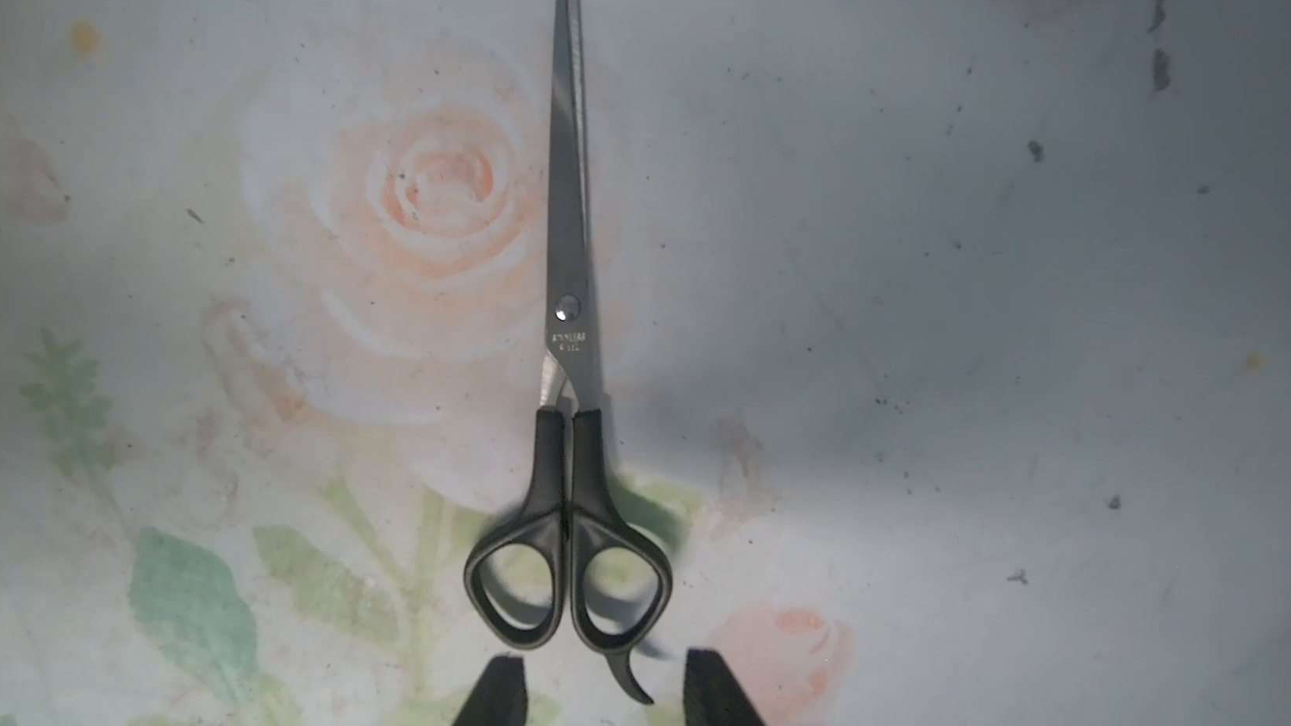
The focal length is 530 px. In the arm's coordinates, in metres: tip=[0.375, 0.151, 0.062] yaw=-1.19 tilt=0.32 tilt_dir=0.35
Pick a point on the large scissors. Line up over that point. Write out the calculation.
Large scissors: at (570, 524)
Spot straight below the gripper: (588, 546)
Error right in the picture ≈ -0.004 m
Error up in the picture ≈ 0.005 m
Picture right, in the arm's axes = (cos(yaw), sin(yaw)) = (cos(-1.19), sin(-1.19)) = (0.372, -0.928)
Picture up, in the arm's axes = (-sin(yaw), cos(yaw)) = (0.928, 0.372)
Move = error right × picture right + error up × picture up = -0.004 × (0.372, -0.928) + 0.005 × (0.928, 0.372) = (0.003, 0.006) m
New position = tip + move = (0.375, 0.151) + (0.003, 0.006) = (0.378, 0.157) m
Distance to move = √(0.003² + 0.006²) = 0.007 m
Lined up before moving (within 0.02 m)? 0.007 < 0.02, so yes
